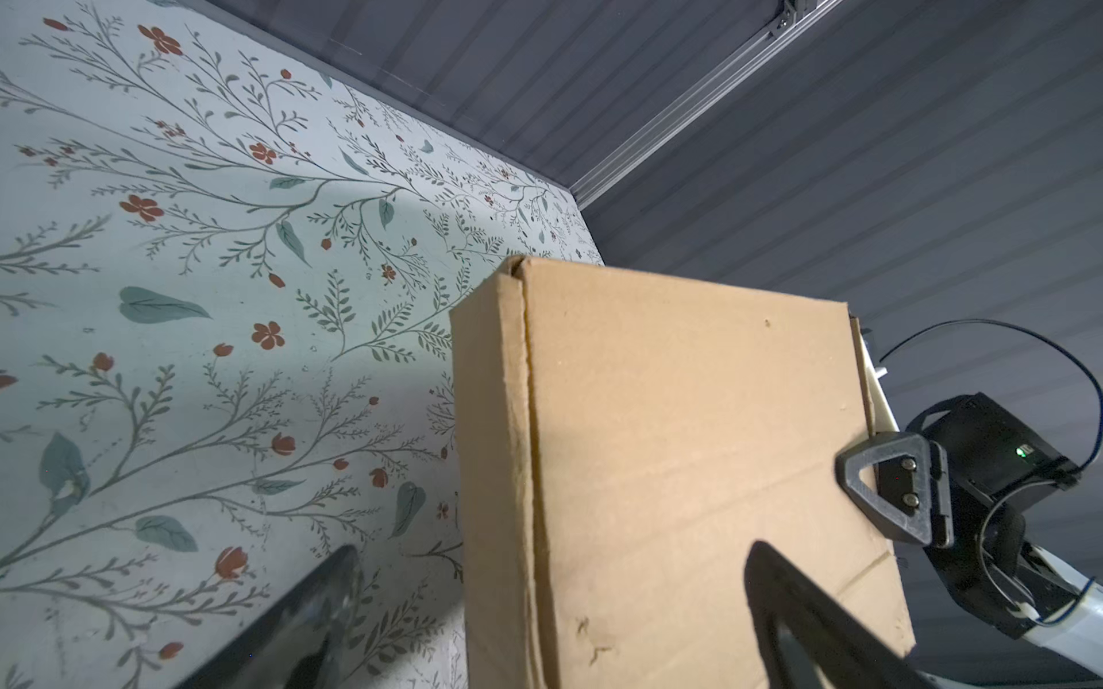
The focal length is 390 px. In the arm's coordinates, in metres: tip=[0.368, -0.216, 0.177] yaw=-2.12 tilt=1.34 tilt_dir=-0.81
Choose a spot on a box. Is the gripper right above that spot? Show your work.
Box: at (660, 405)
Where the gripper would land: (281, 650)
Gap right in the image: about 0.046 m
Gap up in the image: about 0.060 m
Image right, in the arm's axes = (cos(yaw), sin(yaw)) = (cos(-2.12), sin(-2.12)) = (-0.522, -0.853)
Image up, in the arm's axes = (-sin(yaw), cos(yaw)) = (0.853, -0.522)
Move = gap right * image right + gap up * image up = 0.046 * (-0.522, -0.853) + 0.060 * (0.853, -0.522) = (0.027, -0.071) m
Target = tip + move = (0.368, -0.216) + (0.027, -0.071) = (0.395, -0.287) m
Distance to move = sqrt(0.027^2 + (-0.071)^2) = 0.076 m
Lined up (within 0.02 m)? 0.076 >= 0.02, so no
